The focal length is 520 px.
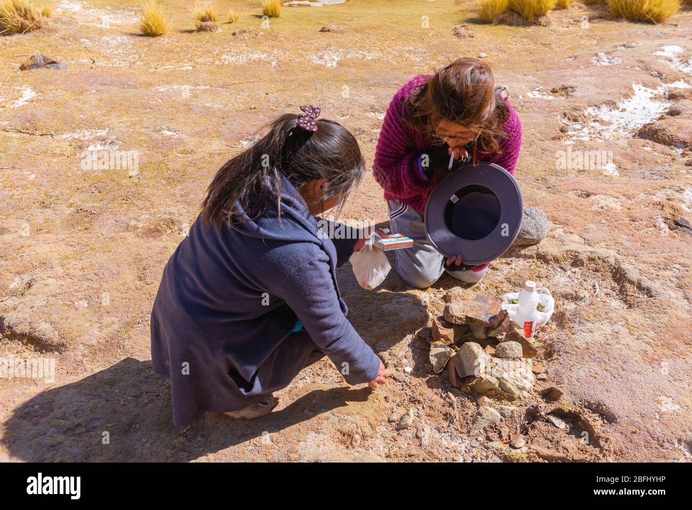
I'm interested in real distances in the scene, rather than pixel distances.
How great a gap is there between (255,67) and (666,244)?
4.82 meters

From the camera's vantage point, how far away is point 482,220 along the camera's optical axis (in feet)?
8.81

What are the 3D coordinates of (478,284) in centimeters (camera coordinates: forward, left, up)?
(300, -77, -17)

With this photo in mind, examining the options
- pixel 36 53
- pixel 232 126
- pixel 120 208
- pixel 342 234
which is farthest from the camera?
pixel 36 53

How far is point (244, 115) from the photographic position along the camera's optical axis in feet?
16.5

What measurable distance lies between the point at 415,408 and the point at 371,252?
0.72 meters

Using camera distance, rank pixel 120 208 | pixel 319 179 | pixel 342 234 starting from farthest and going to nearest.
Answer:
pixel 120 208
pixel 342 234
pixel 319 179

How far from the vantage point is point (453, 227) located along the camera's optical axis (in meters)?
2.75

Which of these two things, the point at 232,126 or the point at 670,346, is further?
the point at 232,126

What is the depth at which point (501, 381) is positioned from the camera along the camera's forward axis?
2289mm

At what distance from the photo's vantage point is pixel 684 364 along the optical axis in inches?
88.8

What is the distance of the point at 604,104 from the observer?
4.96 m

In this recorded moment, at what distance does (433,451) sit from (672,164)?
3.25 metres

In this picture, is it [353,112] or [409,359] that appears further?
[353,112]

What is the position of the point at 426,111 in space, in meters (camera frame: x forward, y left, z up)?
(2.39, -0.37, 0.66)

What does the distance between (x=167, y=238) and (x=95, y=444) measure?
1.59 m

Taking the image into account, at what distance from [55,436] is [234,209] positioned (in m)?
1.31

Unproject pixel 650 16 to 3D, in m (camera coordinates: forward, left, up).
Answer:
(7.37, -4.32, 3.38)

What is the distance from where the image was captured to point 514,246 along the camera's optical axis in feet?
10.4

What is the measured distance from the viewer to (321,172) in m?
1.70

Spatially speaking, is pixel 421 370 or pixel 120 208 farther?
pixel 120 208

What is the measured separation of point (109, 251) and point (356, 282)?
155 cm

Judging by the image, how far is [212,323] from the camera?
5.90 ft
